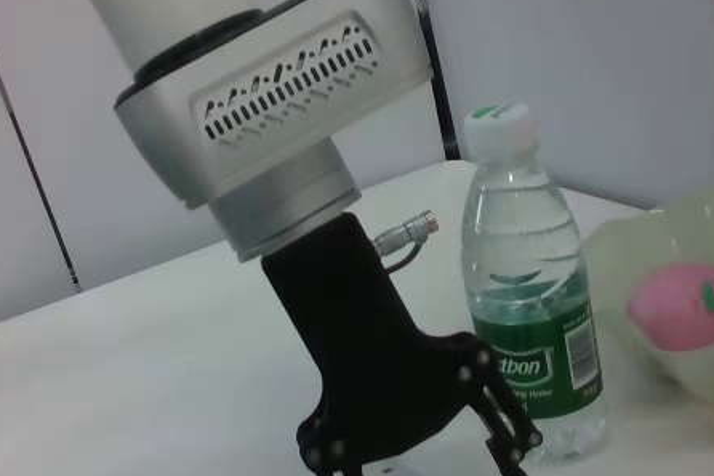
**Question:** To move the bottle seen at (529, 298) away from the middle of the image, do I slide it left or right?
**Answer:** right

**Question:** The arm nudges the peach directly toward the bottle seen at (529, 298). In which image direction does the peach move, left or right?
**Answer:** left

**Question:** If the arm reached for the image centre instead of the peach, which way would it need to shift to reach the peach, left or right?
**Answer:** right

